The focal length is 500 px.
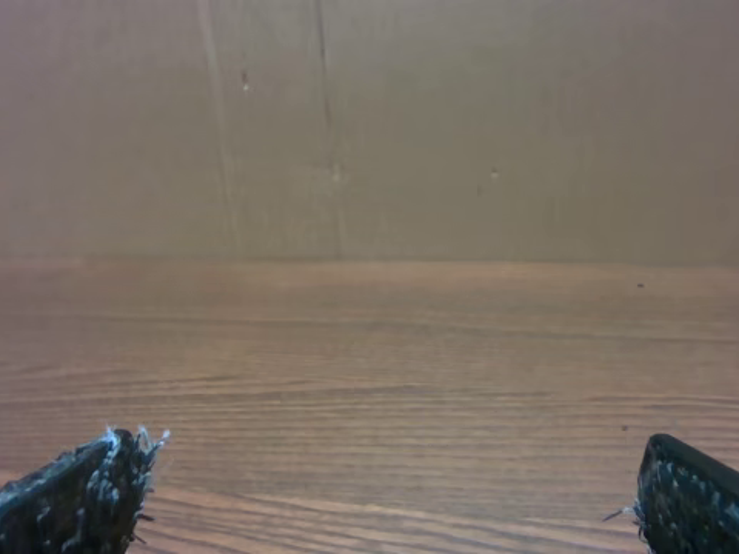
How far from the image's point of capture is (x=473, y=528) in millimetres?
288

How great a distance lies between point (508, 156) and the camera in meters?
0.574

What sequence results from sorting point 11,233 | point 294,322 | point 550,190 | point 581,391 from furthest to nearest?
1. point 11,233
2. point 550,190
3. point 294,322
4. point 581,391

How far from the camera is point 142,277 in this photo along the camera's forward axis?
0.663 meters

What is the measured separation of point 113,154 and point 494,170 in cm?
49.3

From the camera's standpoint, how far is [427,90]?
56.3cm

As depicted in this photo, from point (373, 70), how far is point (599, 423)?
434mm

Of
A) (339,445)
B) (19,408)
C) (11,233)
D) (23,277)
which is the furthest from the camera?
(11,233)

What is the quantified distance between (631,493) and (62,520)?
321 mm

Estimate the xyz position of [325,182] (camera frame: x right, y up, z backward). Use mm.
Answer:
(-54, 119, -630)

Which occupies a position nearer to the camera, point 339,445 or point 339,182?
point 339,445

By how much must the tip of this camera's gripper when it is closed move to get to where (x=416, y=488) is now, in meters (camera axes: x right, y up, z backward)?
(0.025, -0.101, -0.224)

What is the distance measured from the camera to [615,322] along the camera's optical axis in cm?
47.7

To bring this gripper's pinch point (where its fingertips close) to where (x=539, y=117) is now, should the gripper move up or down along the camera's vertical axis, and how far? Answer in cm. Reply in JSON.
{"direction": "up", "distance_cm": 21.4}

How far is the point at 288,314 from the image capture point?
54.1 cm

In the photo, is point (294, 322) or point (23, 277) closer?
point (294, 322)

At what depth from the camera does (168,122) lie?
638 millimetres

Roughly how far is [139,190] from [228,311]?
252 mm

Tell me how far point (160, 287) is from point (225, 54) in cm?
29.0

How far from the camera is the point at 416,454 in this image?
0.345 metres

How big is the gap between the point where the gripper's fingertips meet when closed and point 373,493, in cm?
24.6

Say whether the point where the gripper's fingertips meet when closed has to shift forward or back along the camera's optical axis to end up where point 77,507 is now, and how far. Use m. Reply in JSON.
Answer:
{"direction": "back", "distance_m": 0.018}

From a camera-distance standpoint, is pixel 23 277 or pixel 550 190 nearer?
pixel 550 190

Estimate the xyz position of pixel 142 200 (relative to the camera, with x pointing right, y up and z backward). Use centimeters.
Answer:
(-30.5, 10.3, -69.1)

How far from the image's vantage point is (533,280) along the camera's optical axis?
1.871 feet

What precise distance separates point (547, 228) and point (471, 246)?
0.095 metres

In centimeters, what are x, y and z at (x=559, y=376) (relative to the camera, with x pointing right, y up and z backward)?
(16.0, -8.3, -40.9)
